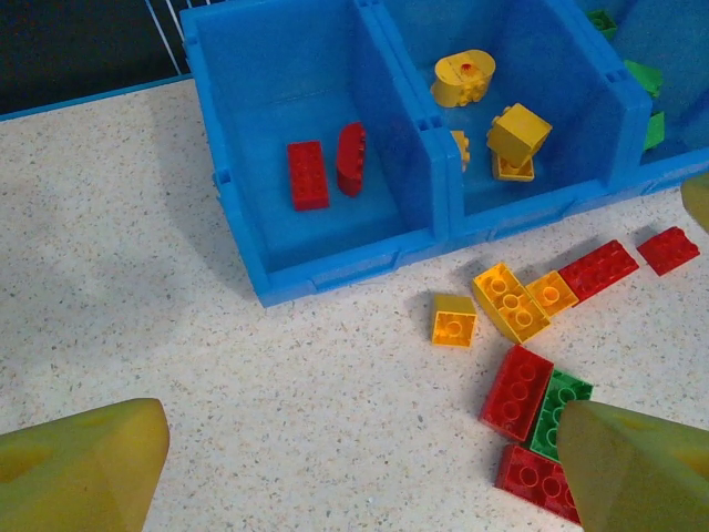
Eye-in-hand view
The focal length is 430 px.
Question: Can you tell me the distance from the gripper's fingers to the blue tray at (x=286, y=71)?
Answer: Right now, the blue tray at (x=286, y=71) is 40.0 centimeters from the gripper tips.

